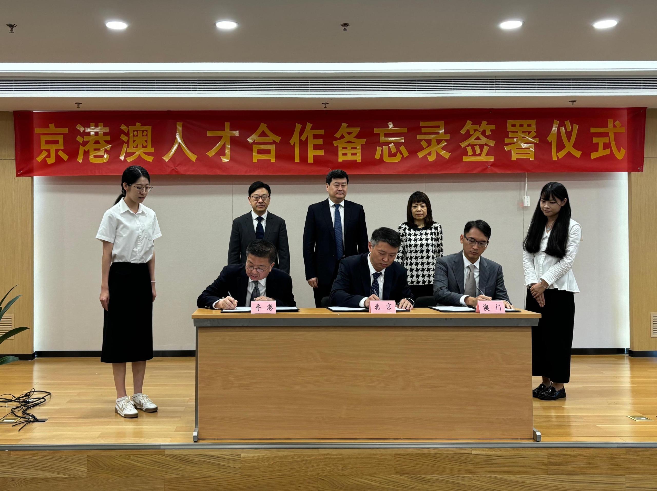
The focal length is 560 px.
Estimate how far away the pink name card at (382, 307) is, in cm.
267.0
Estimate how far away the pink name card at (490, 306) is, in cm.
266.4
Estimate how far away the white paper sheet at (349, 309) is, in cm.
276.2
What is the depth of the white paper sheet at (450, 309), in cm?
273.4
